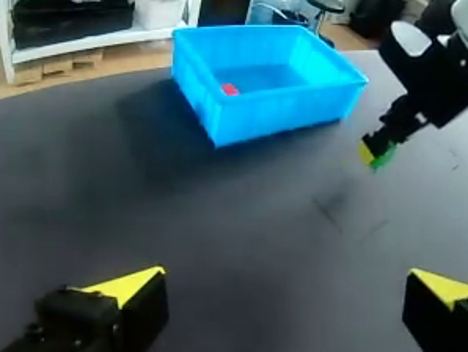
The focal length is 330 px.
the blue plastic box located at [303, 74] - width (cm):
25.1
